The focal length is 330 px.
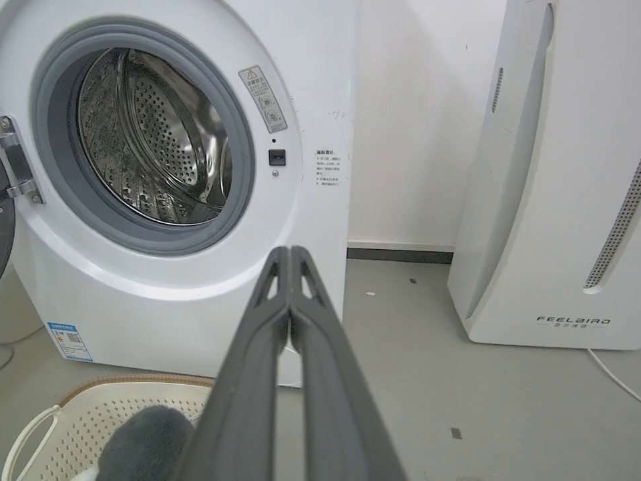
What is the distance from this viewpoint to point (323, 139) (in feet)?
1.304

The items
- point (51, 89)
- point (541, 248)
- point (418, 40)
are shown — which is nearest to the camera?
point (51, 89)

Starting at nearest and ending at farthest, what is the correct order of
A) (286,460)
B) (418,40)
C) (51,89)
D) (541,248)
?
(51,89)
(286,460)
(541,248)
(418,40)

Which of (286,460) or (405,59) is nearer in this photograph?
(286,460)

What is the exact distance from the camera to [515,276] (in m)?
0.664

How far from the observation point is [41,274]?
1.765ft

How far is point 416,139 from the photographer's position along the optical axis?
35.10 inches

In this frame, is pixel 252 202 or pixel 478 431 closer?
pixel 252 202

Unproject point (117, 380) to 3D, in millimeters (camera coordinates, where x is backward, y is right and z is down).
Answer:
(-495, -328, 228)

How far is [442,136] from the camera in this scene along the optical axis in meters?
0.884

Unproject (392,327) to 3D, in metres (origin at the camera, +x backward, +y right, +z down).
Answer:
(-0.831, 0.177, 0.214)

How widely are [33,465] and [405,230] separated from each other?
96.6cm

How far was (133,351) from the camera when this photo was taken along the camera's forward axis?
623 mm

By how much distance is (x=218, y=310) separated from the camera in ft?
1.804

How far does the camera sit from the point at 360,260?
1.098 m

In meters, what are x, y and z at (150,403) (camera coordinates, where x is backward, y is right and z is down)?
(-0.515, -0.282, 0.273)

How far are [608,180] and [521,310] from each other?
288mm

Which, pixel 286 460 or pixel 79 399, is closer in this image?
pixel 79 399

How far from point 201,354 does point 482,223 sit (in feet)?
2.050

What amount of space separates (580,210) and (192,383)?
696 mm

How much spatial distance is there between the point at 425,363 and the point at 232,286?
0.470 meters

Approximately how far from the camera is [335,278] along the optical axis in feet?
1.636

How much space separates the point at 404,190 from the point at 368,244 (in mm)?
201
